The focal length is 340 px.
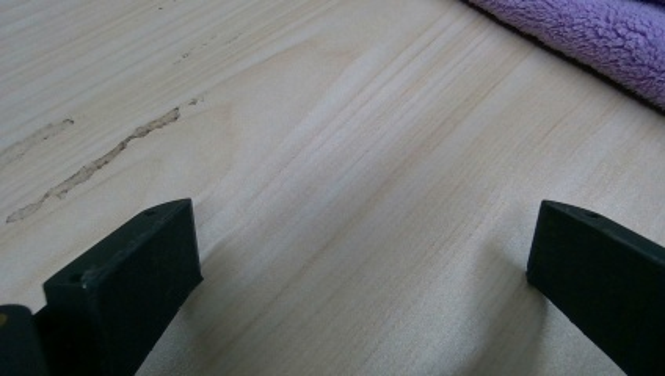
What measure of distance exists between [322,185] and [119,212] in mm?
64

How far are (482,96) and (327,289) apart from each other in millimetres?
91

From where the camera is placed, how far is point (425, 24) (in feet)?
0.48

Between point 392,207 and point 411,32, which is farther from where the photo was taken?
point 411,32

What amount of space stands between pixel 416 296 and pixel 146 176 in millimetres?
93

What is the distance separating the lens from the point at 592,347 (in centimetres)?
8.9

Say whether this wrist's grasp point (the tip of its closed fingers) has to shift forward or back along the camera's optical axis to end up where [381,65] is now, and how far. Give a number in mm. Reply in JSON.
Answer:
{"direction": "forward", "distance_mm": 21}

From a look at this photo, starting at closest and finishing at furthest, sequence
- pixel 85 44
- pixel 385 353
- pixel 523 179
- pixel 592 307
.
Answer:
pixel 592 307 → pixel 385 353 → pixel 523 179 → pixel 85 44

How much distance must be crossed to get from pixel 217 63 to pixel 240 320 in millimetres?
98

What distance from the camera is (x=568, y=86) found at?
0.13m

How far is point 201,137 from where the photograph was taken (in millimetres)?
119

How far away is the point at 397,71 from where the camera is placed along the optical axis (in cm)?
13.3

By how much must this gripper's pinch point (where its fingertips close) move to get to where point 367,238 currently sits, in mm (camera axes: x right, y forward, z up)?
(1, -11, -8)

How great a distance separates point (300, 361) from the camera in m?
0.09

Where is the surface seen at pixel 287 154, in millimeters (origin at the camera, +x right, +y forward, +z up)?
(-15, 116, 12)

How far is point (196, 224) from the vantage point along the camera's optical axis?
0.341 ft

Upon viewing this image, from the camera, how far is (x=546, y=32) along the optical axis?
0.13m

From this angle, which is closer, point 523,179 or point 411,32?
point 523,179

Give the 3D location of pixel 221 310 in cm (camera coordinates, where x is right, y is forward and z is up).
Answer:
(-3.0, 9.3, -3.4)

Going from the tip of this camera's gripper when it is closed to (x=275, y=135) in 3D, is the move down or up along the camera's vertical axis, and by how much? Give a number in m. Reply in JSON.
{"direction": "up", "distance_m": 0.026}

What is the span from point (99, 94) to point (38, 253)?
61 millimetres

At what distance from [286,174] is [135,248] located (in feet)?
0.18

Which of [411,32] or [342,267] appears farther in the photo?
[411,32]

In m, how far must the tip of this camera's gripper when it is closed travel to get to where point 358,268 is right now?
0.02

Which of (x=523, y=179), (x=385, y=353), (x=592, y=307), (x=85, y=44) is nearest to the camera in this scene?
(x=592, y=307)

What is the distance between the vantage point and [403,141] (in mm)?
119

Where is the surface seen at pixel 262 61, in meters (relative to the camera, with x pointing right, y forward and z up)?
(-0.028, 0.136, 0.051)
